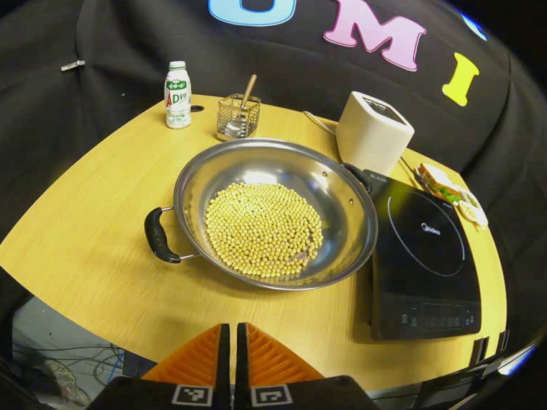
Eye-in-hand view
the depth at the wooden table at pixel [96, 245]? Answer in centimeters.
25.2 cm
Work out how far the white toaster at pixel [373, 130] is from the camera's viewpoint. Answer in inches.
16.8 in
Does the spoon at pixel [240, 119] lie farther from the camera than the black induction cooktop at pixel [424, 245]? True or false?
True
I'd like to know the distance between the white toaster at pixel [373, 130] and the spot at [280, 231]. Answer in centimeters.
31.6 cm
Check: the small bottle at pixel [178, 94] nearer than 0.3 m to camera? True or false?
False
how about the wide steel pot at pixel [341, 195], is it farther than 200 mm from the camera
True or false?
True
